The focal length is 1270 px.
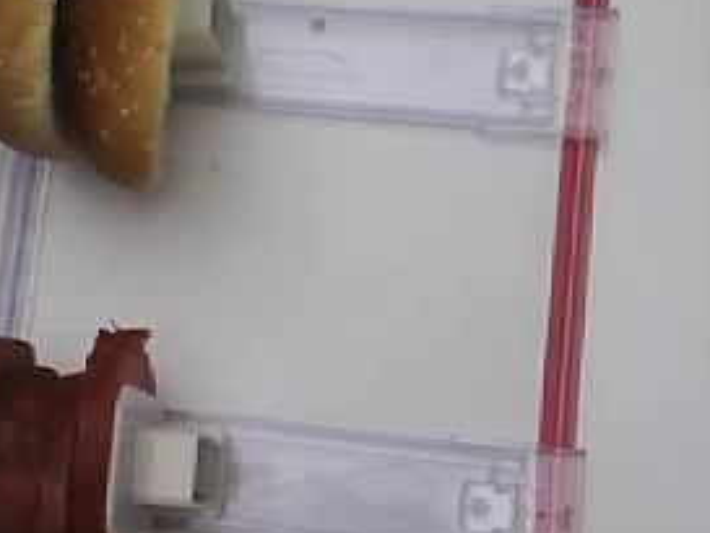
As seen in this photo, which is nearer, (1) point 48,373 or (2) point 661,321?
(1) point 48,373

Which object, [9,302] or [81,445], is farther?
[9,302]

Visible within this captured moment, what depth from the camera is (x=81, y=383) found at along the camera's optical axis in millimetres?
323

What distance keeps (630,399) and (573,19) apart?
113mm

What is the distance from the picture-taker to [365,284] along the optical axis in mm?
370

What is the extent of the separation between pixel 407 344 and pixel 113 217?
96mm

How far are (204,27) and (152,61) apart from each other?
1.72 inches

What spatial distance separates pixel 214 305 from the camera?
37.0 centimetres

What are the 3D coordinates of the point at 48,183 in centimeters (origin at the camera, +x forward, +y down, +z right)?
(37.9, -2.5, -9.3)

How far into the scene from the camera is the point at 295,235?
0.374m

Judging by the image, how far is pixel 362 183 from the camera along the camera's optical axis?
0.376m

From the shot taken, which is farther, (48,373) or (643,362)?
(643,362)

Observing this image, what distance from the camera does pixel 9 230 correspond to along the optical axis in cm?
37.7

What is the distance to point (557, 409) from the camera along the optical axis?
360 millimetres

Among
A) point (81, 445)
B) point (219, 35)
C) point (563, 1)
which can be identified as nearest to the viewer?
point (81, 445)

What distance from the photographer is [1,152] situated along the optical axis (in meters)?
0.382

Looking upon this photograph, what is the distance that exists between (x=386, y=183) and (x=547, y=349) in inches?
2.64

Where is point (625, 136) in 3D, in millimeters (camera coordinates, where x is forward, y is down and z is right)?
(375, -38, 78)

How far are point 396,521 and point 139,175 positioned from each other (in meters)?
0.120

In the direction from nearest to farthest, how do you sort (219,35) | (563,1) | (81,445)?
(81,445)
(219,35)
(563,1)

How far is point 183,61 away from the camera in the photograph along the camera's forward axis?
1.181 ft

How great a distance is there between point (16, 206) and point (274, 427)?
103 mm

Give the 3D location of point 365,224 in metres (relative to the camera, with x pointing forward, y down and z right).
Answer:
(0.373, -0.012, 0.003)
